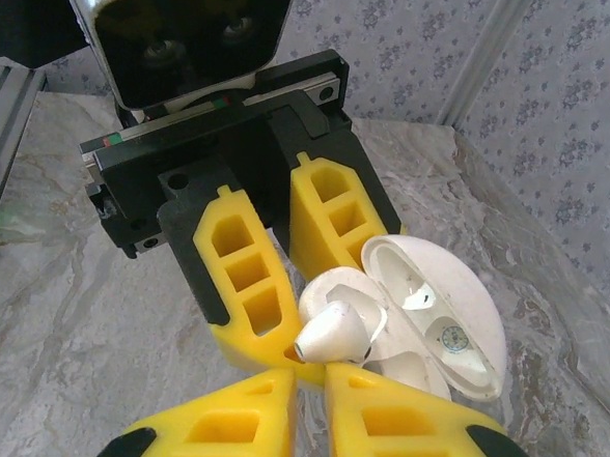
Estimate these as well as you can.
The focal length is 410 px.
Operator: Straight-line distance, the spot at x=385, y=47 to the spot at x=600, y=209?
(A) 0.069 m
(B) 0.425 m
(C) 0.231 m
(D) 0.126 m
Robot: B
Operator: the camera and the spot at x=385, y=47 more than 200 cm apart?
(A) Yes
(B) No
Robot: B
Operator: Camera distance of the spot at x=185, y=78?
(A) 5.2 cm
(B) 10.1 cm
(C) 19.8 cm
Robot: B
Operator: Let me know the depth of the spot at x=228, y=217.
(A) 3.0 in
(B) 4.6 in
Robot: B
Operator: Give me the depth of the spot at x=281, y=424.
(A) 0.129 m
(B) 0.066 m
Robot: B
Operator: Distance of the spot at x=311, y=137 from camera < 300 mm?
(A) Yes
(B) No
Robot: A
